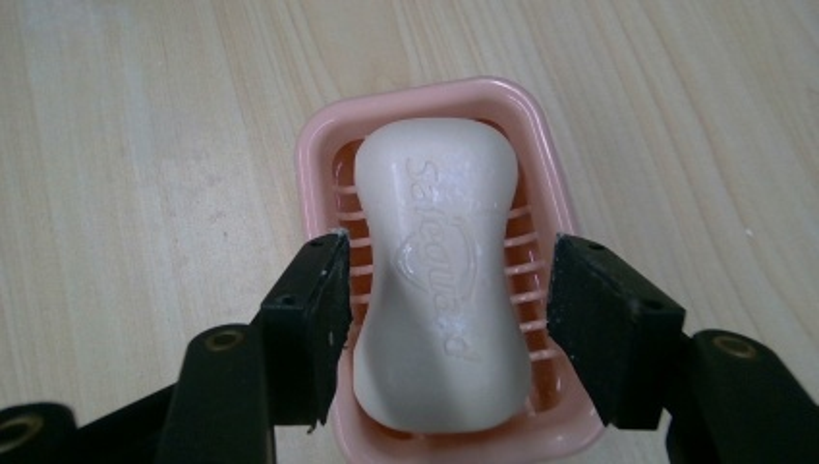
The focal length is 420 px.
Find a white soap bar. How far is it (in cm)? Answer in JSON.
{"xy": [441, 372], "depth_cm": 10.4}
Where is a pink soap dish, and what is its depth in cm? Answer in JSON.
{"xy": [555, 428], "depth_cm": 12.0}
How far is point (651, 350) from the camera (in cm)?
6.3
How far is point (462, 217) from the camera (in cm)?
11.1
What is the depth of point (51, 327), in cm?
15.6
